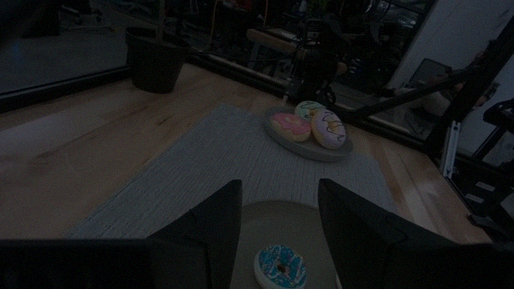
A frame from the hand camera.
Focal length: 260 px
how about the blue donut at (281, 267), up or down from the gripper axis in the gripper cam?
down

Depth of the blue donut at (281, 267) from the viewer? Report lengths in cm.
24

